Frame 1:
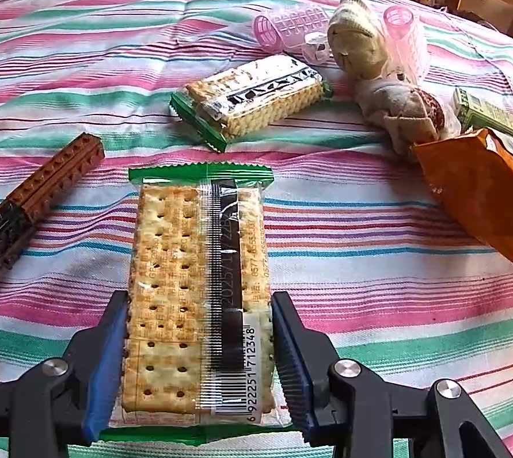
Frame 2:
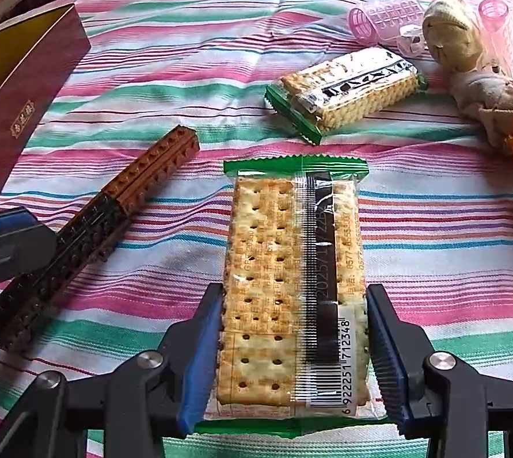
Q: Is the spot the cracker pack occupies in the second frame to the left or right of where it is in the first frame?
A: Right
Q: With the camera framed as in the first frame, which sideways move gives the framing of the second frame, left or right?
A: Left
